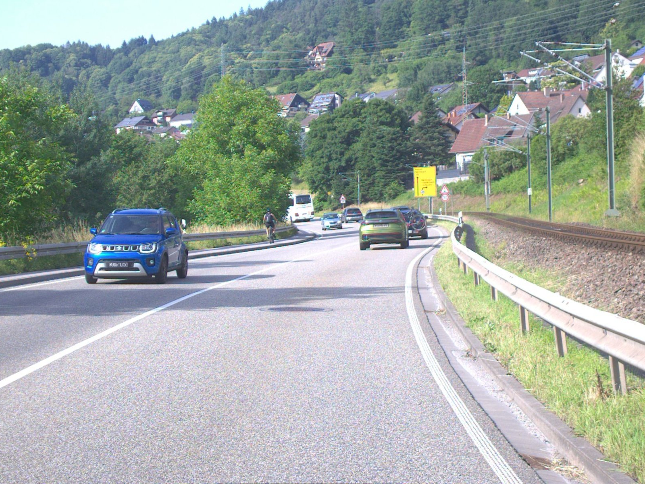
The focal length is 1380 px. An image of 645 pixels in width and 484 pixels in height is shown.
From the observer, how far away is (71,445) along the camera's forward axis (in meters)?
8.63

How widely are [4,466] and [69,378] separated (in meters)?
3.94

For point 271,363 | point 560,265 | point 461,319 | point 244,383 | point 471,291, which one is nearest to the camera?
point 244,383

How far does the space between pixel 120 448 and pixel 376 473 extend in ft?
5.51

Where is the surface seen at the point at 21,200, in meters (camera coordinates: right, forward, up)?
(-7.72, 35.35, 1.07)

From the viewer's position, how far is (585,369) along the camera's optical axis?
11.4m

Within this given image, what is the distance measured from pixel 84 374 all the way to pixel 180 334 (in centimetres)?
379

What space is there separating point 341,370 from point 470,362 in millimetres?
1619

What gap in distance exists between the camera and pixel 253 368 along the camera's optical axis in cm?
1281

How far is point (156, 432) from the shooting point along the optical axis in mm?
9142

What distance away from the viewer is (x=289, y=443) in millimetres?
8816

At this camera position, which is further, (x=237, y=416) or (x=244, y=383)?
(x=244, y=383)

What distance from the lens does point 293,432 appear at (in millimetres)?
9220

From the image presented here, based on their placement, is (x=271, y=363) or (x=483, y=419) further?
(x=271, y=363)

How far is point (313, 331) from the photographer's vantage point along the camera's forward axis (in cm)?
1641

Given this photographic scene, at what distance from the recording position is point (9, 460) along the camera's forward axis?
8.04m

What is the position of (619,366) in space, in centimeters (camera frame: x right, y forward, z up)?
(246, 1150, -102)

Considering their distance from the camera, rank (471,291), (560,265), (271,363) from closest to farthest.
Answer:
(271,363) → (471,291) → (560,265)

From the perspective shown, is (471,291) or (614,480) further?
(471,291)

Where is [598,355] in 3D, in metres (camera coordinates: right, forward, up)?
(2.48, 12.50, -1.01)

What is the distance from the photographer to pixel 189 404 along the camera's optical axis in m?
10.3

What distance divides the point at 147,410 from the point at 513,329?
6.11 meters

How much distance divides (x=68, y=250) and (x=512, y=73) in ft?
86.2
